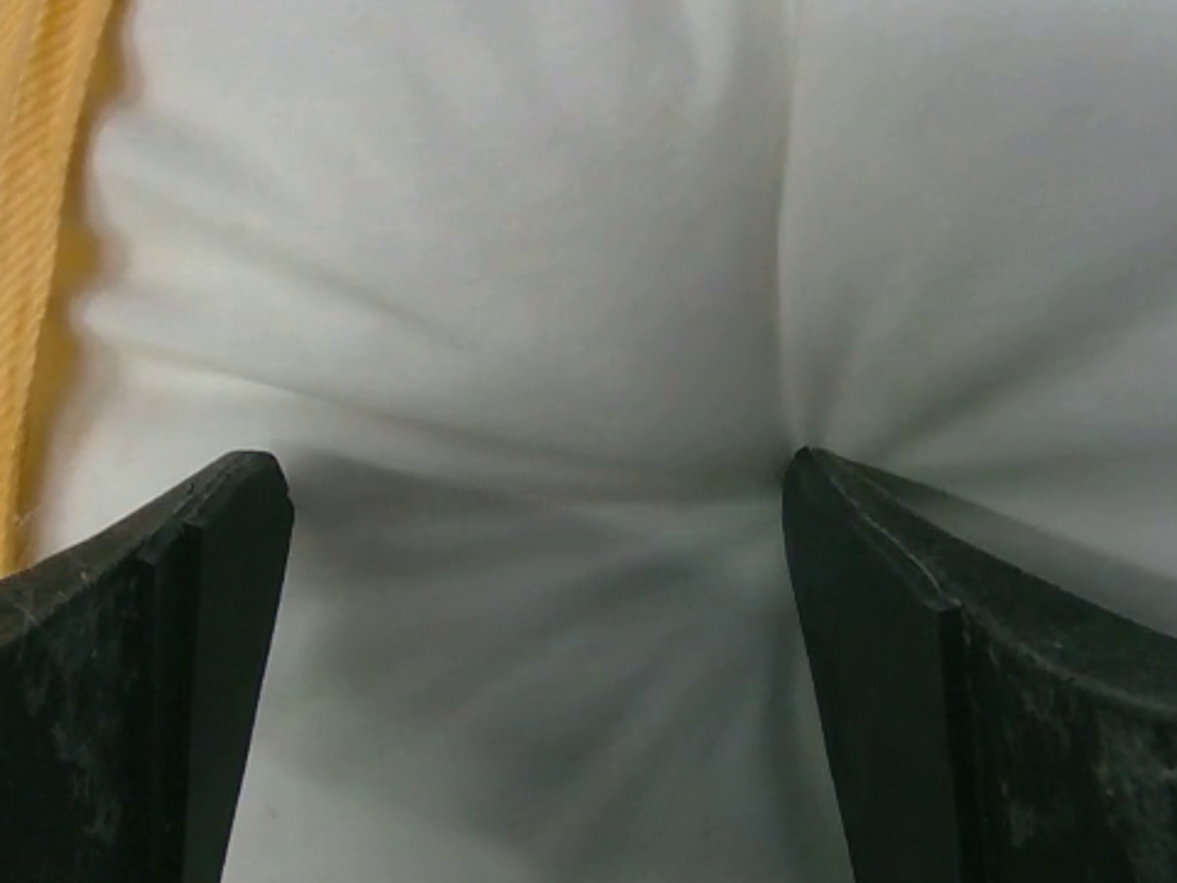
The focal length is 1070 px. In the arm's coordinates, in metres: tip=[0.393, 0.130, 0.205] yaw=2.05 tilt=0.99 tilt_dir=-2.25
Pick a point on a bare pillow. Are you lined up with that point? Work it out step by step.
Bare pillow: at (704, 136)
Where the gripper would land, going straight down: (535, 473)
Gap right in the picture: about 0.026 m
Gap up in the picture: about 0.044 m
Picture right, in the arm's axes = (cos(yaw), sin(yaw)) = (cos(2.05), sin(2.05)) = (-0.461, 0.887)
Picture up, in the arm's axes = (-sin(yaw), cos(yaw)) = (-0.887, -0.461)
Move = gap right * picture right + gap up * picture up = 0.026 * (-0.461, 0.887) + 0.044 * (-0.887, -0.461) = (-0.051, 0.003) m
Target = tip + move = (0.393, 0.130) + (-0.051, 0.003) = (0.342, 0.133) m
Distance to move = sqrt((-0.051)^2 + 0.003^2) = 0.051 m
Lined up (within 0.02 m)? 0.051 >= 0.02, so no
